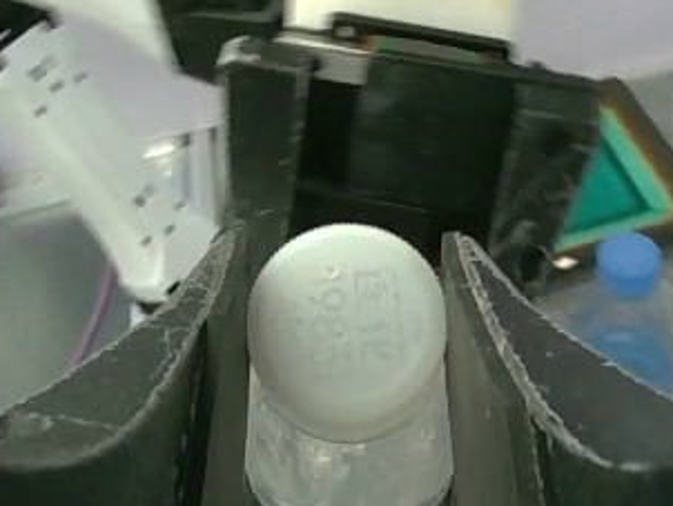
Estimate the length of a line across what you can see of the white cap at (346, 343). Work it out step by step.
Real size ≈ 3.3 cm
Opposite edges: (346, 224), (346, 440)
Size in the image = 440 - 224 = 216 px
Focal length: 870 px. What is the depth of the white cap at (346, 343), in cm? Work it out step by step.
Depth = focal length * real size / size in the image = 870 * 3.3 / 216 = 13.3 cm
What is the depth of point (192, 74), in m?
0.35
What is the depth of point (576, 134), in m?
0.21
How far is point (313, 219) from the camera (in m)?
0.25
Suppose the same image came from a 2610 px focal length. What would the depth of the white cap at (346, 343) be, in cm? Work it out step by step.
Depth = focal length * real size / size in the image = 2610 * 3.3 / 216 = 39.9 cm
